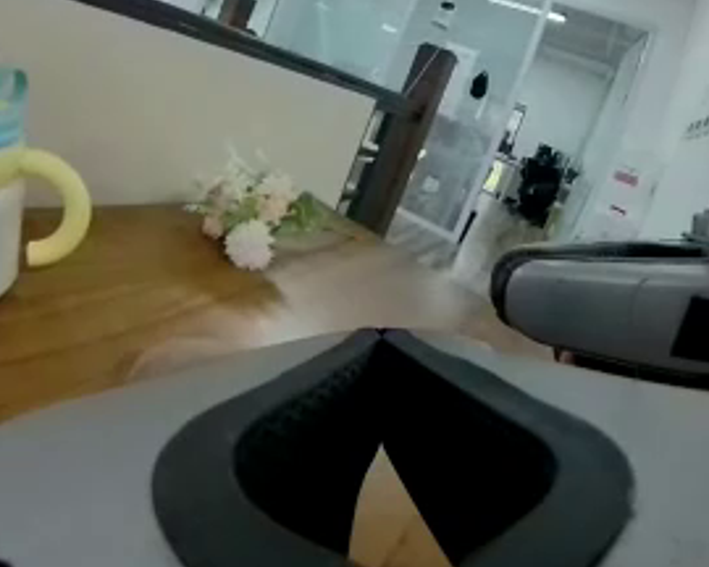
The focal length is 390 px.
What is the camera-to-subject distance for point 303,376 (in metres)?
0.09

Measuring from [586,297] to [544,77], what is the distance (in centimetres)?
400.8

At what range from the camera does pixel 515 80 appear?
284.0cm

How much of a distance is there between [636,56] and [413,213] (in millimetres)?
2471

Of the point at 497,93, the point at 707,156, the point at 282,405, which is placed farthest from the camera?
the point at 497,93

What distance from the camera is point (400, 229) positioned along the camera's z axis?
3.37m

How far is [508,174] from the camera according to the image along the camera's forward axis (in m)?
3.83

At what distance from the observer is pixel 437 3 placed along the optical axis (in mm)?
2882

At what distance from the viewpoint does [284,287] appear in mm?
520

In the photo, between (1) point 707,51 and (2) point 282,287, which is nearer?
(2) point 282,287

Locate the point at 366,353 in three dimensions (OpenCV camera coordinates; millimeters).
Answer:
(3, 18, 108)

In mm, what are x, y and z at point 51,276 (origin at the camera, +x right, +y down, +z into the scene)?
(-297, 14, 354)

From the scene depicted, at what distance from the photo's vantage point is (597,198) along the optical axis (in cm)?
227.4

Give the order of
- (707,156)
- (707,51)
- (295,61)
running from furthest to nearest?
(707,51) → (707,156) → (295,61)

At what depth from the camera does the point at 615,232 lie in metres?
2.17

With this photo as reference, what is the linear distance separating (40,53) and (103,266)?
0.25 meters

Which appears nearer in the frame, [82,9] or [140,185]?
[82,9]

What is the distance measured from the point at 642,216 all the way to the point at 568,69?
192.3 centimetres

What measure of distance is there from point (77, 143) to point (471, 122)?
3.25 meters

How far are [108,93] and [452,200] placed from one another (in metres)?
3.28

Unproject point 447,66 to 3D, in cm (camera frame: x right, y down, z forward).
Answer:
(39.3, -87.9, 143.8)

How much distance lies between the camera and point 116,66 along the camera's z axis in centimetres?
41.0
